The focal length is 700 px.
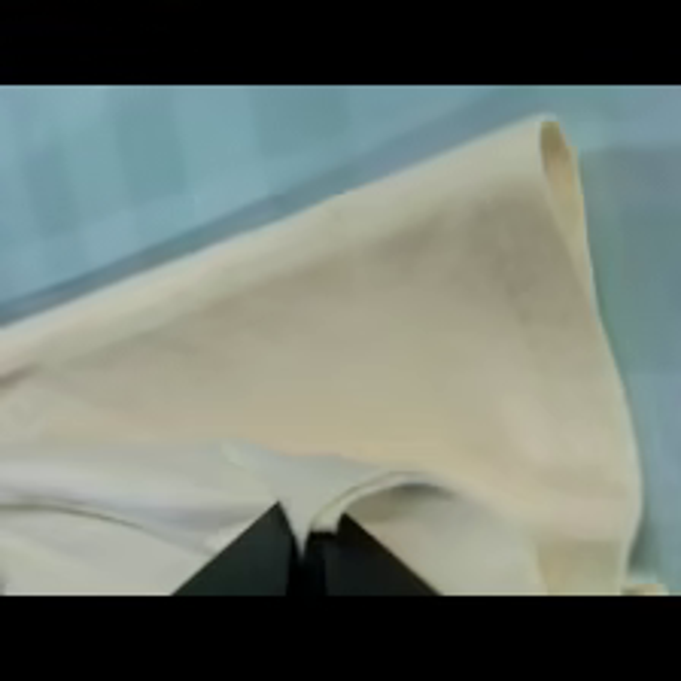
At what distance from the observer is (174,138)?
284 millimetres

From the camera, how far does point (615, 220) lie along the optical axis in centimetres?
18.4

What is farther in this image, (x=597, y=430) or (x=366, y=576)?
(x=597, y=430)

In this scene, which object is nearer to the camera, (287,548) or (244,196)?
(287,548)

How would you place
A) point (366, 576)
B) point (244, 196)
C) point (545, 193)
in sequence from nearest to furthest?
point (366, 576)
point (545, 193)
point (244, 196)

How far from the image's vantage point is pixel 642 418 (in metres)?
0.193

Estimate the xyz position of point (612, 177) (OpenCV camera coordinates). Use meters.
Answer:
(0.082, -0.052, 0.181)

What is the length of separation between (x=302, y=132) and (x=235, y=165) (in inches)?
1.36

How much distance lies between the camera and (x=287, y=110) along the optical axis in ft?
0.805

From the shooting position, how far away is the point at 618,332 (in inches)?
7.51

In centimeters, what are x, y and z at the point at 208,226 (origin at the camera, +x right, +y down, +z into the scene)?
(-3.5, -6.1, 28.1)

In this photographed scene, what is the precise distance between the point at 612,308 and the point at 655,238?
2.1 cm

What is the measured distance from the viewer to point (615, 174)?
18.1cm

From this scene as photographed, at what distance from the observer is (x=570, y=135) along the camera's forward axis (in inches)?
7.30

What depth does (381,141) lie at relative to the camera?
224 mm

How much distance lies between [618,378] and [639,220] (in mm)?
43

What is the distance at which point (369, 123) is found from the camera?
0.739ft

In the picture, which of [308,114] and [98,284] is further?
[98,284]

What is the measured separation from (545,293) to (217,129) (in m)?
0.142

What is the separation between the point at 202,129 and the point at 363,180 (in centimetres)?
8.0

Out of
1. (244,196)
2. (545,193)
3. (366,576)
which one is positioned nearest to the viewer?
(366,576)

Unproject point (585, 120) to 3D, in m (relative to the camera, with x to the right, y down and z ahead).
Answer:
(0.075, -0.067, 0.182)

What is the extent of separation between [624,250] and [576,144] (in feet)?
0.102
